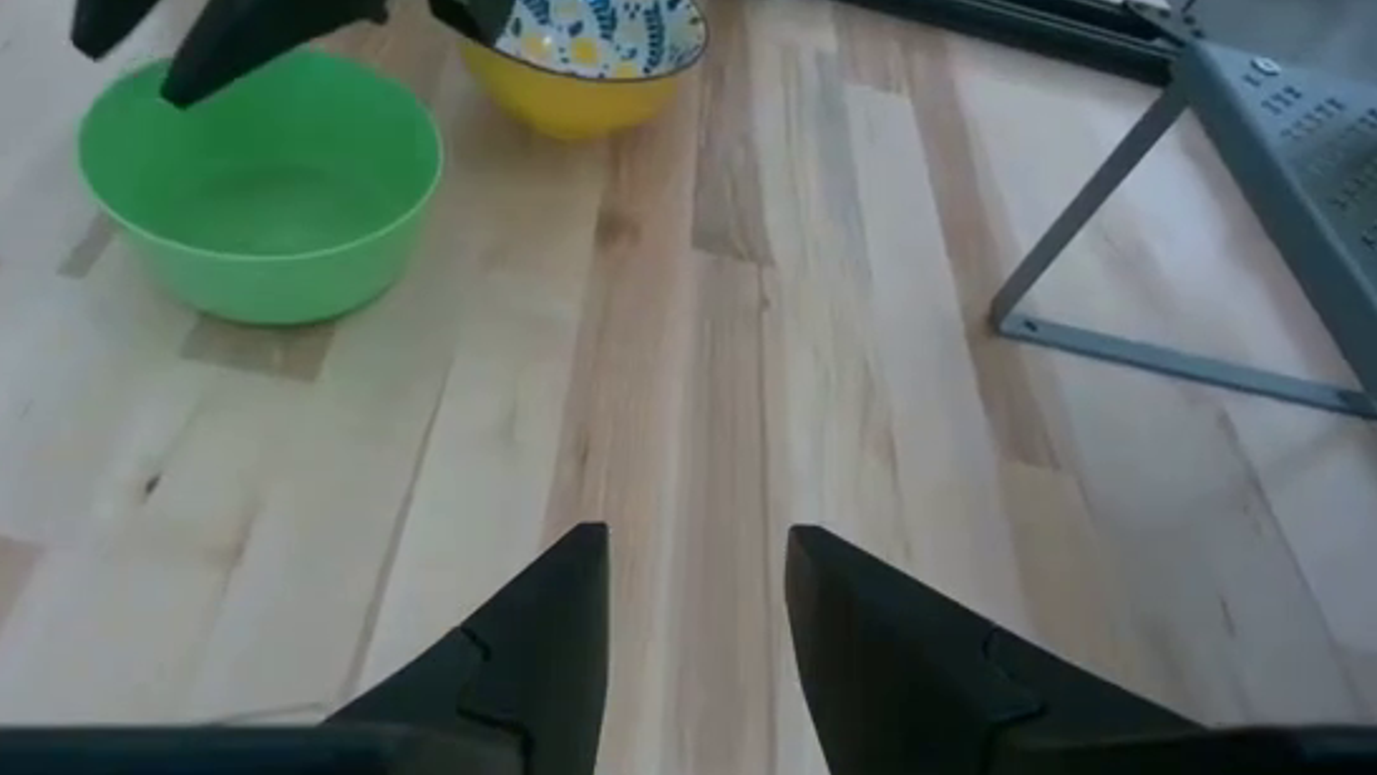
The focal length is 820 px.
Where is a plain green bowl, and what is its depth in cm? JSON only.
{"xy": [268, 184], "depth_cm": 33.1}
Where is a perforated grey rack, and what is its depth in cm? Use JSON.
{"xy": [1307, 132], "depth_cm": 25.5}
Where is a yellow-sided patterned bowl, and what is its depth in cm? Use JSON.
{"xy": [575, 28], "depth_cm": 41.6}
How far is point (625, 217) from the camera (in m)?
0.371
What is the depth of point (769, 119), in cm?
44.5
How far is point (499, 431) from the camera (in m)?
0.289
